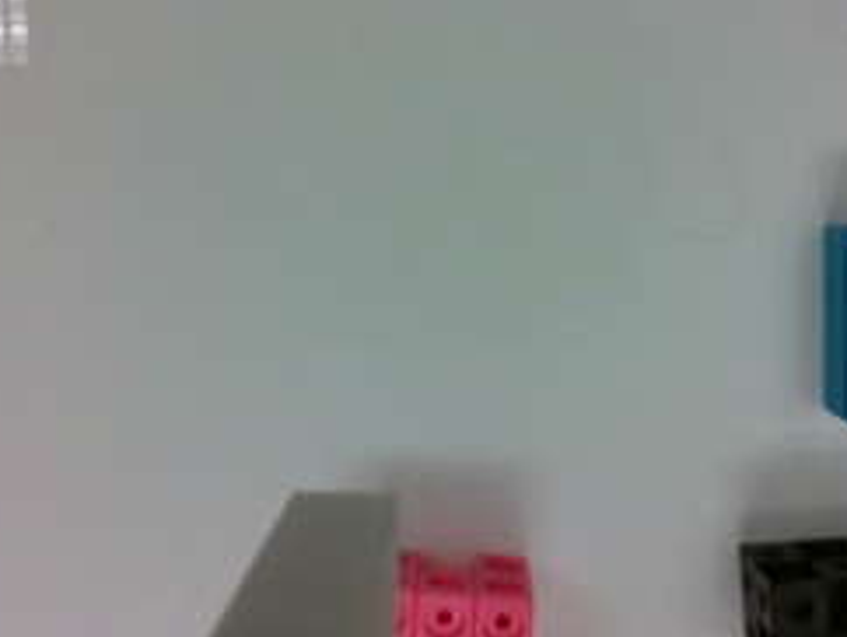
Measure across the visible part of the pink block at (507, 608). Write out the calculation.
Real size ≈ 1.9 cm
Endpoints: (479, 607), (535, 610)
Apparent size = √((535 - 479)² + (610 - 607)²) = 56 px
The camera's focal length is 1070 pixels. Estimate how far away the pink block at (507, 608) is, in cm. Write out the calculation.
Distance = focal length · real size / apparent size = 1070 · 1.9 / 56 = 36.3 cm
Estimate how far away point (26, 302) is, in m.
0.40
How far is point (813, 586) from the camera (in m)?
0.36
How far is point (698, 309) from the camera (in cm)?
40.0
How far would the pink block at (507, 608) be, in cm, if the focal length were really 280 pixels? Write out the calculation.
Distance = focal length · real size / apparent size = 280 · 1.9 / 56 = 9.5 cm
